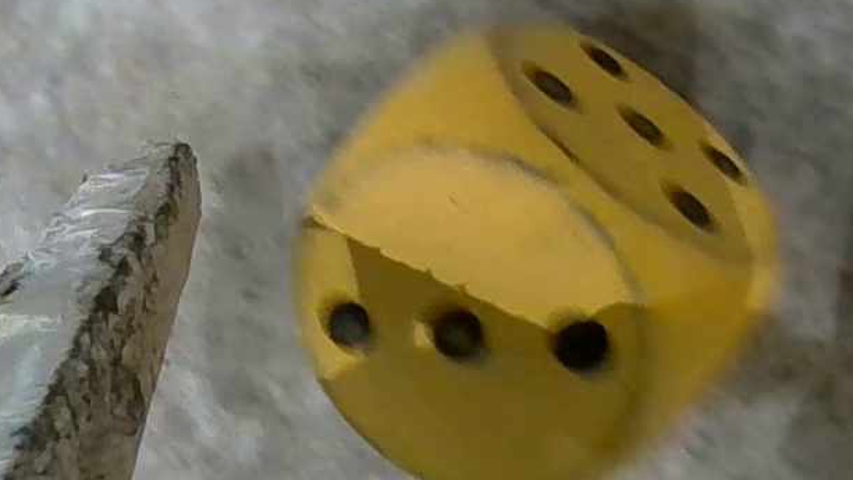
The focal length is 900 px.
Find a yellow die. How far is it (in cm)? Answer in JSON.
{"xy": [528, 262], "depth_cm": 9.5}
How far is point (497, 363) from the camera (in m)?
0.100
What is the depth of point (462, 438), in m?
0.106
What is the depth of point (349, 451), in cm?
17.8
